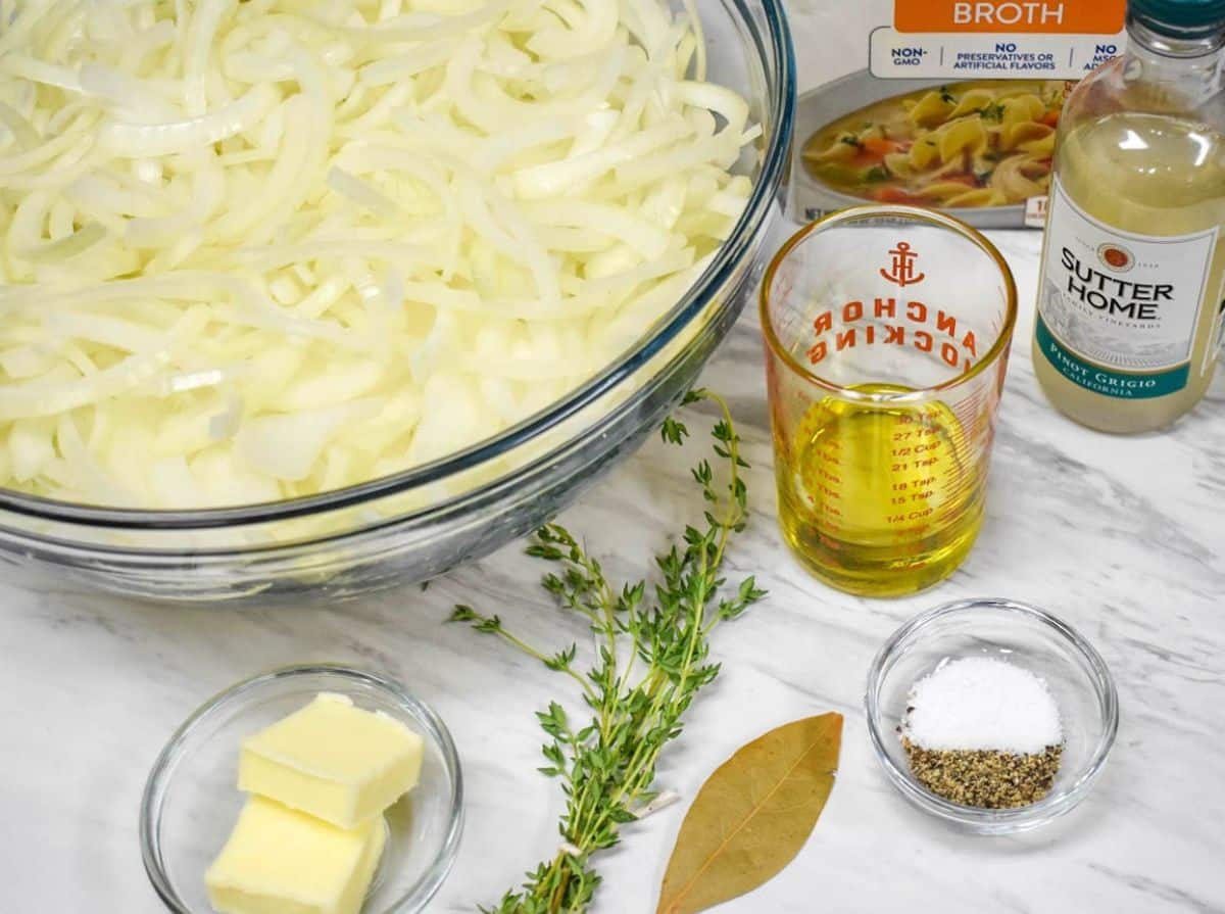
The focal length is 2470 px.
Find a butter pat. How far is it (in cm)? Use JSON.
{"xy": [333, 761], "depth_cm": 57.5}
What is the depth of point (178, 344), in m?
0.580
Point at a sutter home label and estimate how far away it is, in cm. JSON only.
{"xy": [1119, 301], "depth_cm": 60.6}
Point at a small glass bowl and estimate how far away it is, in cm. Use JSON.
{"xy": [1017, 648], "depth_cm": 62.2}
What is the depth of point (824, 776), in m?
0.600
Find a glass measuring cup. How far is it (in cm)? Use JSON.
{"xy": [886, 390], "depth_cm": 60.3}
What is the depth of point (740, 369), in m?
0.672
